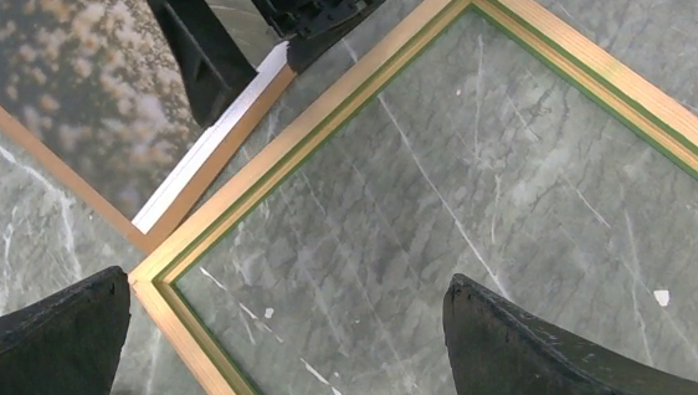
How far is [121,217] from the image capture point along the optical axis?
389 millimetres

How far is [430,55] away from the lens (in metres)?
0.397

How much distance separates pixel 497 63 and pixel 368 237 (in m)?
0.153

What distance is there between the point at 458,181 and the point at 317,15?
14.7 cm

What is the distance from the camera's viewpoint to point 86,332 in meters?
0.115

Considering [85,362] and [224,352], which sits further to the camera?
[224,352]

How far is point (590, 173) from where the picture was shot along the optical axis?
35.9 cm

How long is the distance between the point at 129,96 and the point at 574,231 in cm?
33.9

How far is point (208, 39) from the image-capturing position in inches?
10.53

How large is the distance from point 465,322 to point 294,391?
24.3 centimetres

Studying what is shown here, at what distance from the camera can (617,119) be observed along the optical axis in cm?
36.3

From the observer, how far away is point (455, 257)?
13.98 inches

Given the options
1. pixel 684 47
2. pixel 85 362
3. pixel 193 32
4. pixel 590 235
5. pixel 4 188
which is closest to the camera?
pixel 85 362

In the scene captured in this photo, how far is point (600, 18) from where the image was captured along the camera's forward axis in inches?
15.27

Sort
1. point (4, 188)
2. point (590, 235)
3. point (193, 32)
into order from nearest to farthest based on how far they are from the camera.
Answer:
point (193, 32), point (590, 235), point (4, 188)

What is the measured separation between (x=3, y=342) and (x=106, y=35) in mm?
410

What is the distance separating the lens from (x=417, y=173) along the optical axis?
37.4 cm

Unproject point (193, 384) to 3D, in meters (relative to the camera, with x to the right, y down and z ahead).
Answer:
(-0.106, 0.127, 0.354)

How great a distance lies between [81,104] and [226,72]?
0.217 m

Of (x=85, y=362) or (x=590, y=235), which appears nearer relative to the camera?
(x=85, y=362)

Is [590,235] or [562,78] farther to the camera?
[562,78]

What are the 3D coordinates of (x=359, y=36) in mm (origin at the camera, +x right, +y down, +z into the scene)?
(7, -120, 409)

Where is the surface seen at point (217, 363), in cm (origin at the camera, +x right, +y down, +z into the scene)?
(-8.6, 10.8, 34.0)
